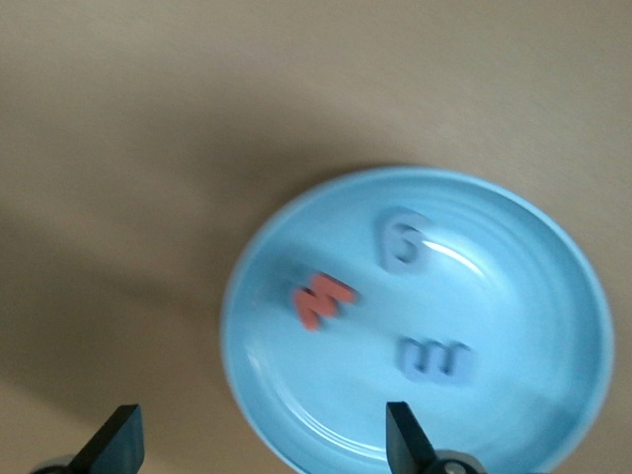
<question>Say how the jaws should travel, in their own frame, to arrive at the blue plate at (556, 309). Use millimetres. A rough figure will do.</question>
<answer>right by 149 mm, up by 27 mm and forward by 51 mm</answer>
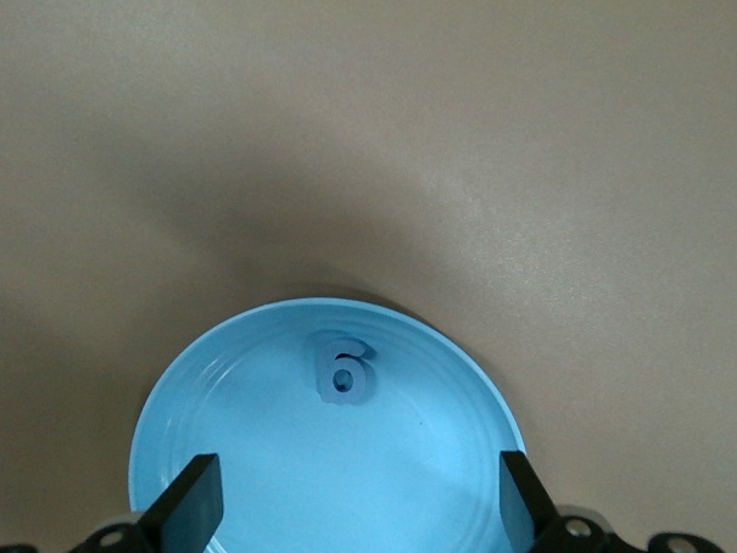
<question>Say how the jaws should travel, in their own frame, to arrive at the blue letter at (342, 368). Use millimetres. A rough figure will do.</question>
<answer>left by 13 mm, up by 11 mm and forward by 71 mm</answer>
